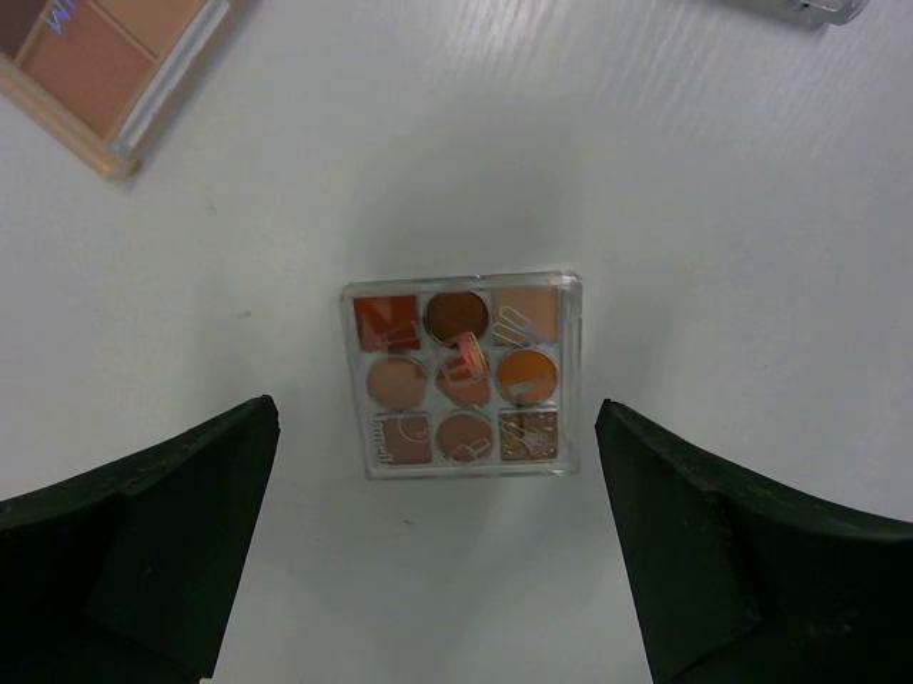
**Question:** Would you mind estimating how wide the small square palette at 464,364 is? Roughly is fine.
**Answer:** Width-wise, the small square palette at 464,364 comes in at 3 inches.

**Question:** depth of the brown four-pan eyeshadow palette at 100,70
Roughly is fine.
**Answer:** In this image, the depth of the brown four-pan eyeshadow palette at 100,70 is roughly 6 inches.

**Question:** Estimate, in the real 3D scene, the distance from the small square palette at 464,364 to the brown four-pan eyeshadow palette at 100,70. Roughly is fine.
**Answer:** The real-world distance between the small square palette at 464,364 and the brown four-pan eyeshadow palette at 100,70 is approximately 5 inches.

